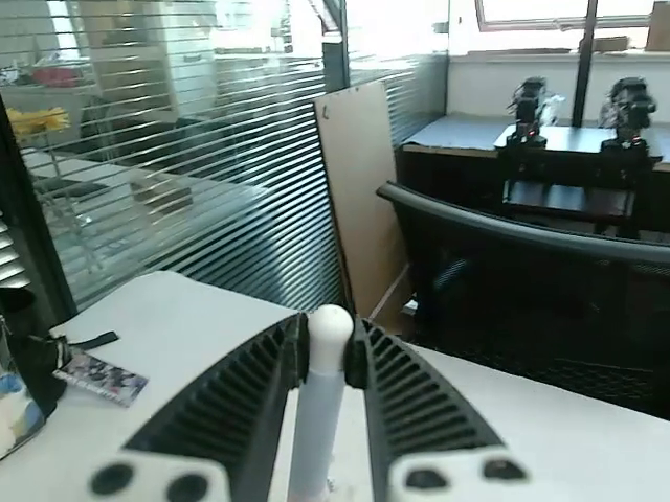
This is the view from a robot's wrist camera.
Give me the range from the camera to the smooth white stick near (319, 397). 0.136 m
Is pixel (442, 113) in excess of 5 m from the lens? Return a boolean. False
Q: distance between pixel (526, 252) and the smooth white stick near (319, 397)? 0.544 m
Of pixel (412, 182) and pixel (195, 137), which is a longer way from the camera? Pixel (412, 182)
Estimate the distance from the camera to pixel (281, 189). 1.230 m
Compute the depth difference, pixel (101, 182) minus pixel (526, 252). 0.193 m
